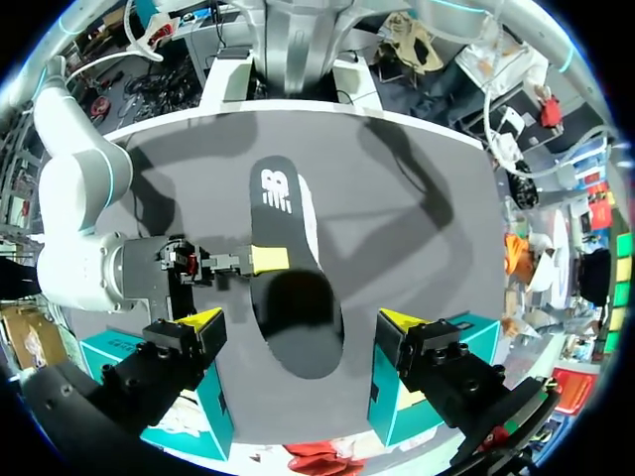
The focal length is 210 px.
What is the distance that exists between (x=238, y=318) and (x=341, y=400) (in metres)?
0.355

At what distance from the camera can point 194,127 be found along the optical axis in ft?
1.510

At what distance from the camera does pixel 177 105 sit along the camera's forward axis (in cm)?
108.2

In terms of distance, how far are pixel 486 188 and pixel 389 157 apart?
1.551ft

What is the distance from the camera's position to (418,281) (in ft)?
1.626

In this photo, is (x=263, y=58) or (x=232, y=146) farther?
(x=263, y=58)

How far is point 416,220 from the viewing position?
0.513m

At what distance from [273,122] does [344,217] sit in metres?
0.311

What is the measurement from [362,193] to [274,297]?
37.8 cm

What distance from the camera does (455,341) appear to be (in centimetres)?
6.3

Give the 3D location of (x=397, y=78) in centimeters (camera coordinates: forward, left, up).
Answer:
(149.6, -86.8, 154.2)

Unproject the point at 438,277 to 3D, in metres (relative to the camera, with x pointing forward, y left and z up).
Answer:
(0.506, -0.365, -0.117)

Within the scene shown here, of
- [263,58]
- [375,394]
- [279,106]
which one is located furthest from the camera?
[263,58]

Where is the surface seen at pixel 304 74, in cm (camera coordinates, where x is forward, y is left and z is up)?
(63.7, 1.8, 62.1)

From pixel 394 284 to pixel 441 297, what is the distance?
0.178 metres

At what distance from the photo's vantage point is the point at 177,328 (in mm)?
71

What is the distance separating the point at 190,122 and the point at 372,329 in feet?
2.414

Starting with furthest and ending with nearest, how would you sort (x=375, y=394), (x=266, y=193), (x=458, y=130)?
1. (x=458, y=130)
2. (x=375, y=394)
3. (x=266, y=193)

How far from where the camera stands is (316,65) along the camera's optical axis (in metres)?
0.621

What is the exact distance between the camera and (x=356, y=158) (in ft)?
1.669

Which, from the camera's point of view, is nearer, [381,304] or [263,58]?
[381,304]

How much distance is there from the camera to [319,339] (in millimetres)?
202
